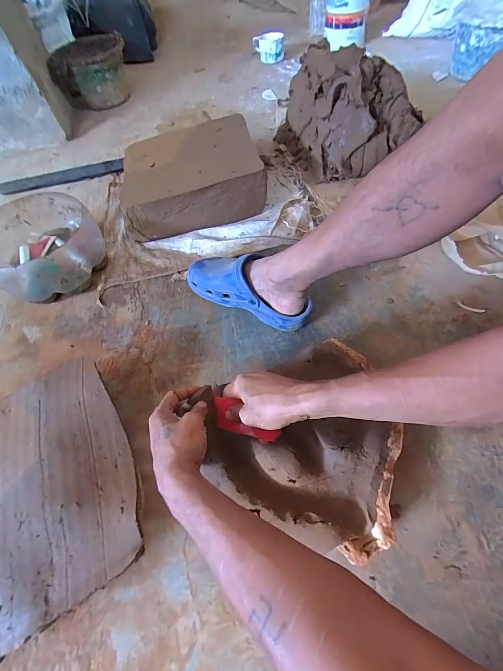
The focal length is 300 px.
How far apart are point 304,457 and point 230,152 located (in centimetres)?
67.8

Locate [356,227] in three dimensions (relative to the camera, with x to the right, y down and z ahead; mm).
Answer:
(131, -136, 381)

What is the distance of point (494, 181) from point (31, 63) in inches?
54.73

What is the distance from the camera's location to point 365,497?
0.390 meters

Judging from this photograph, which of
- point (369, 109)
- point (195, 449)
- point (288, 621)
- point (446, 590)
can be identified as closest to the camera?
point (288, 621)

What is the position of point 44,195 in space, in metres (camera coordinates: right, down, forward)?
(-0.470, -0.317, 0.691)

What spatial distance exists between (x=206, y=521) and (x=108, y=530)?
7.71 inches

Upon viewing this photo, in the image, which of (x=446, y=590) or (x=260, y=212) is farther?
(x=260, y=212)

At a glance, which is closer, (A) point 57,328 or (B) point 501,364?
(B) point 501,364

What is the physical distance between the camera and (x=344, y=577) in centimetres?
23.9

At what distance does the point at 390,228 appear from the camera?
14.06 inches

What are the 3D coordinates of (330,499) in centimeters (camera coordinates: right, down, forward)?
(10.5, 21.9, 40.5)

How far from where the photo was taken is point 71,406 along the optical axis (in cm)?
46.5

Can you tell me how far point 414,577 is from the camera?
0.391 metres

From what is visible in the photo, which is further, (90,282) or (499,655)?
(90,282)

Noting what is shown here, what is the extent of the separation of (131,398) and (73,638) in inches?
12.28

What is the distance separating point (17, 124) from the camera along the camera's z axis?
1007 millimetres

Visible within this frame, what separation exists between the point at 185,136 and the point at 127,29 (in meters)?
1.276

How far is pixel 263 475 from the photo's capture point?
42.2cm

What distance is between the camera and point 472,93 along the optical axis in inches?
9.92

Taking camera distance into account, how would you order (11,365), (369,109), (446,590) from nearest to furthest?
(446,590)
(11,365)
(369,109)

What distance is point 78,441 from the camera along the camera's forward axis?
1.483ft

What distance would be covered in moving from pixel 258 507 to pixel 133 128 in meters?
1.188
